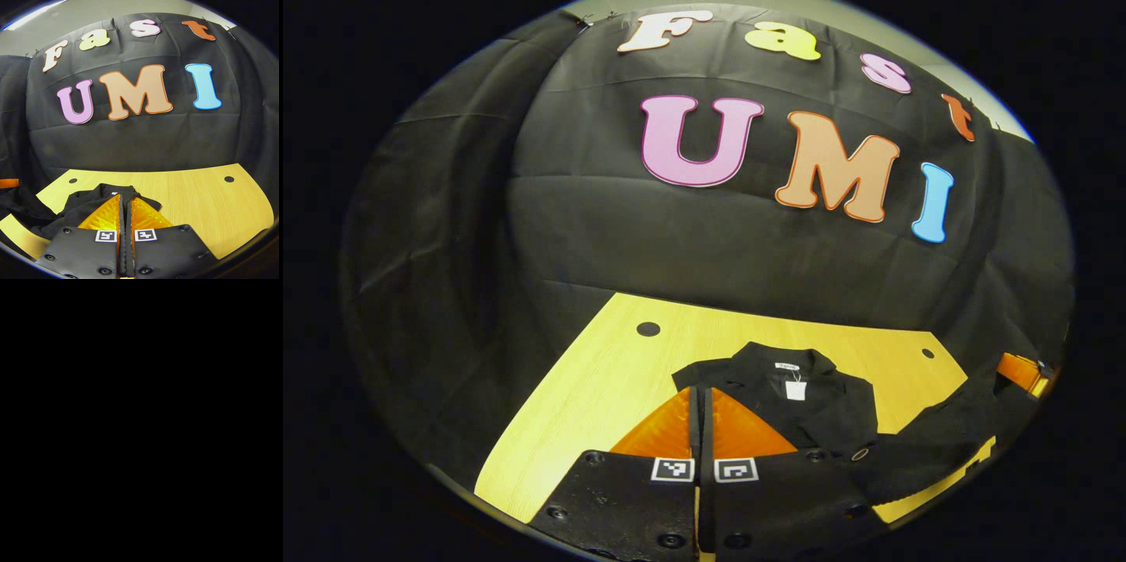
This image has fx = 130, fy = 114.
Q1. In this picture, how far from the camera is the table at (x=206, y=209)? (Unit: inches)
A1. 13.5in, roughly.

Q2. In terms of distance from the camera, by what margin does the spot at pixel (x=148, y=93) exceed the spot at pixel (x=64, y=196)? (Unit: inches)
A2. Just about 6.4in.

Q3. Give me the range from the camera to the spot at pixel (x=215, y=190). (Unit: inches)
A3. I'd say 17.2in.

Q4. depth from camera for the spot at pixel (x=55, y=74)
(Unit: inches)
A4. Estimated at 25.7in.

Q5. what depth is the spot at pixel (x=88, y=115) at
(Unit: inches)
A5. 28.8in or so.

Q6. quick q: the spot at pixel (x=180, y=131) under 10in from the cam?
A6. No.

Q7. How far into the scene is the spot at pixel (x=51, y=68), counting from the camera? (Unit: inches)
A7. Roughly 24.9in from the viewpoint.

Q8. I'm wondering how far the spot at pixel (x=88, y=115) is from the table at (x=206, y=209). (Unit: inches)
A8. They're about 31.7in apart.

